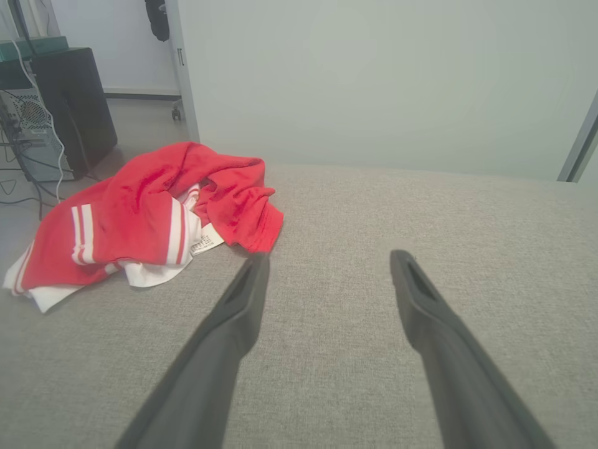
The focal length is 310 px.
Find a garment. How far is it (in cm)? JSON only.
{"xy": [126, 225], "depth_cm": 26.0}
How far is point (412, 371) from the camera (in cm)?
19.9
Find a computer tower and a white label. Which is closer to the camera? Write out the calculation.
Computer tower: at (62, 70), depth ≈ 109.1 cm
White label: at (212, 241), depth ≈ 29.1 cm
Compare the depths: 29.1 < 109.1
Closer to the camera: white label
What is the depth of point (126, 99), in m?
2.52
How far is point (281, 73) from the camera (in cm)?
69.6
